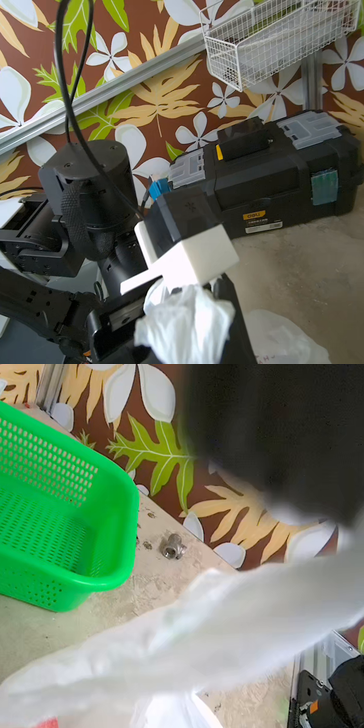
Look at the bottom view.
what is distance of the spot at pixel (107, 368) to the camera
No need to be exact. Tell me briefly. 763 mm from the camera.
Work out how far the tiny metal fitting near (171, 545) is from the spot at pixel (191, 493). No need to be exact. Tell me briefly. Roughly 194 mm.
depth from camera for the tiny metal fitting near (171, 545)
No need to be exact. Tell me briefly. Maybe 635 mm.
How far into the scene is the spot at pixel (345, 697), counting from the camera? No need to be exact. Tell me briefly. Depth: 446 mm.
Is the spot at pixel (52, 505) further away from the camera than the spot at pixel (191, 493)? no
